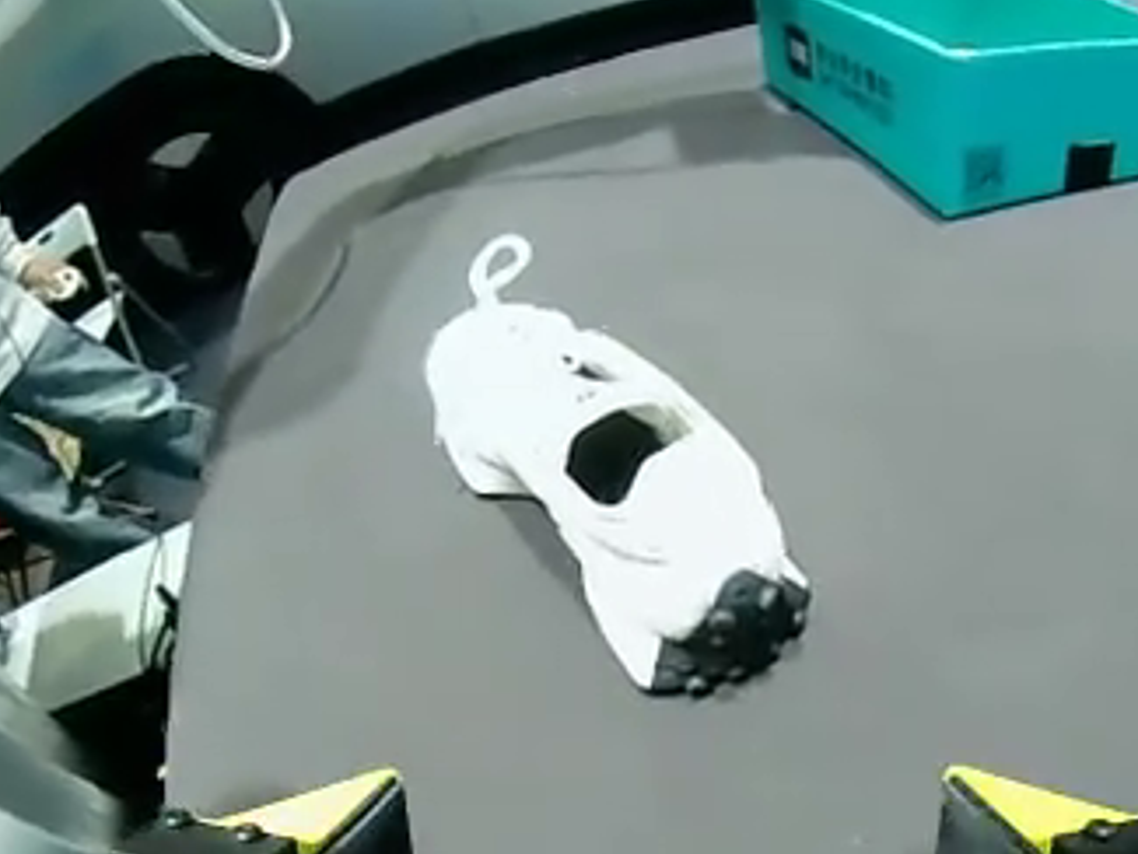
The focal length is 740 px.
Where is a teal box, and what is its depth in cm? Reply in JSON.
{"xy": [982, 78], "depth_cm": 42.4}
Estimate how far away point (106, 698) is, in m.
0.683
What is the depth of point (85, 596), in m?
0.778
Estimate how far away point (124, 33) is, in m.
1.591
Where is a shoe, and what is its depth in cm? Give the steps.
Position in the image: (554, 414)
Edges: (554, 519), (695, 399)
Size in pixels = √((695 − 554)² + (519 − 399)²) = 185 px
True size ≈ 7.9 cm
Depth = focal length × true size ÷ size in pixels = 740 × 7.9 ÷ 185 = 31.6 cm
